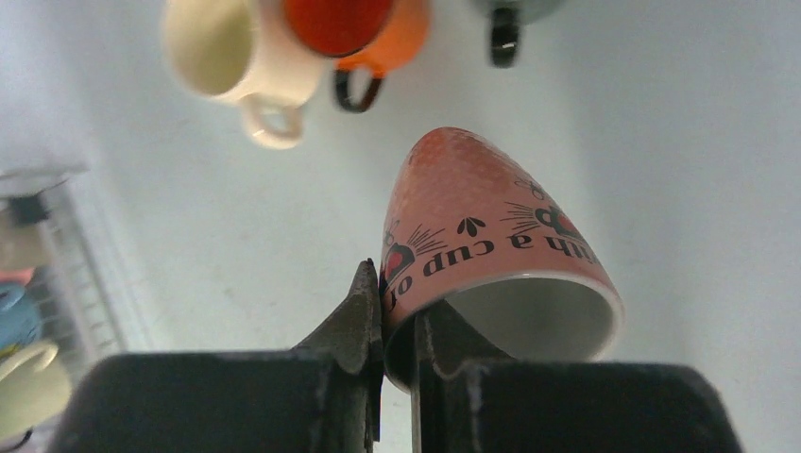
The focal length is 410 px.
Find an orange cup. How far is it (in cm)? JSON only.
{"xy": [487, 250], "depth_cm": 10.3}
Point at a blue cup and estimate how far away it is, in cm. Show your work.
Pixel: (21, 320)
Edges: (21, 286), (21, 347)
Size in the image = 347 - 286 = 61 px
True size ≈ 7.5 cm
Distance = focal length × true size / size in the image = 410 × 7.5 / 61 = 50.4 cm
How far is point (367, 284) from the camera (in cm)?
11.6
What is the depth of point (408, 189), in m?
0.137
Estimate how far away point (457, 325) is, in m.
0.091
